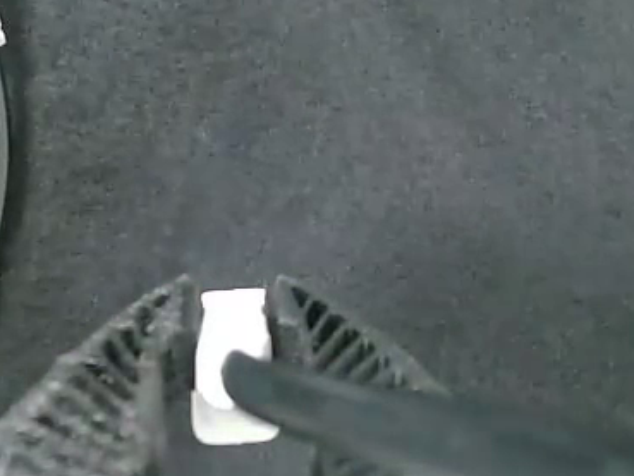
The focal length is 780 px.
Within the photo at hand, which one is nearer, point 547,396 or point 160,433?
point 160,433

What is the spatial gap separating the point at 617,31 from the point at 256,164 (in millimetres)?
102

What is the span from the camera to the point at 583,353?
0.625 feet

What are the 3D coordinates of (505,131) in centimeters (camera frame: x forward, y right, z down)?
(20.1, 4.8, -2.7)

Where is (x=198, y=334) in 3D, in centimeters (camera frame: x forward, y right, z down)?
(12.5, -1.9, 1.5)

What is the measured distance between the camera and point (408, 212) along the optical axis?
19.5 centimetres

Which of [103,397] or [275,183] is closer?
[103,397]

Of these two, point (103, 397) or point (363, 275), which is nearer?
point (103, 397)

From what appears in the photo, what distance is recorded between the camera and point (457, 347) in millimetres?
189

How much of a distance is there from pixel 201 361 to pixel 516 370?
0.094 metres

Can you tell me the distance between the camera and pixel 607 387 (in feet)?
0.621

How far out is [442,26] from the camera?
0.206m

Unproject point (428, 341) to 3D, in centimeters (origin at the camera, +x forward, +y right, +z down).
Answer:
(18.9, 2.7, 2.5)

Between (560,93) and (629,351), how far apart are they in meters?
0.067

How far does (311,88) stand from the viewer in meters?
0.201

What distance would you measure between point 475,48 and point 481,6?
1.3 cm

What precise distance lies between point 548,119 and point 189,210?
9.5 centimetres

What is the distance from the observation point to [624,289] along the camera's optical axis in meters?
0.194

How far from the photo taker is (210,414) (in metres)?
0.124

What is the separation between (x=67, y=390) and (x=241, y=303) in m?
0.038

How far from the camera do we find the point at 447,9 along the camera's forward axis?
0.207 metres
